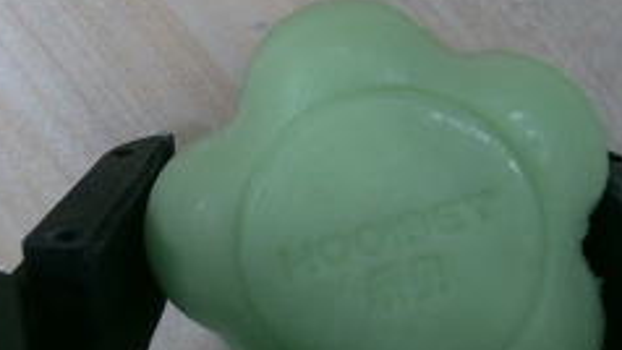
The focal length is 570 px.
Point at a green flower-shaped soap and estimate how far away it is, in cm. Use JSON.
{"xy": [367, 223], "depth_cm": 6.6}
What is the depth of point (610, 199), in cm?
7.9
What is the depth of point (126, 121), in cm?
10.7
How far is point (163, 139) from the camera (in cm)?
10.6
